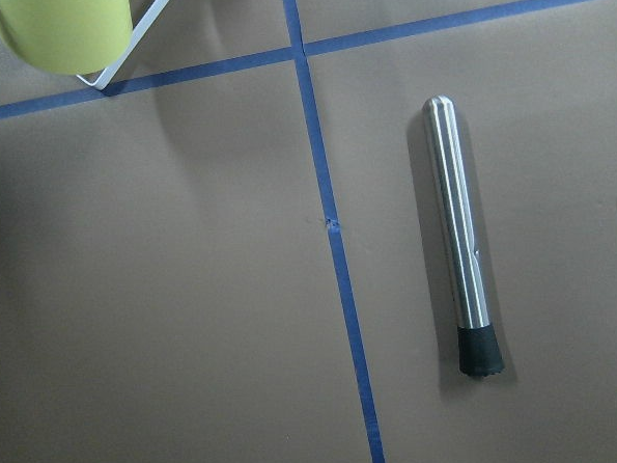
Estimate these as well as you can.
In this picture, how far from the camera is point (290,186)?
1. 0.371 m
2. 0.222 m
1. 0.371 m
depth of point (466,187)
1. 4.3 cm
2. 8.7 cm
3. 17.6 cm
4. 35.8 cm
4. 35.8 cm
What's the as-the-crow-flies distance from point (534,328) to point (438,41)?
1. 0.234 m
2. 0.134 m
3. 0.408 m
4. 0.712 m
1. 0.234 m
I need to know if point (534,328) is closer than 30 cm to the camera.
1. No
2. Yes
1. No
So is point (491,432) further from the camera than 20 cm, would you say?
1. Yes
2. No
1. Yes
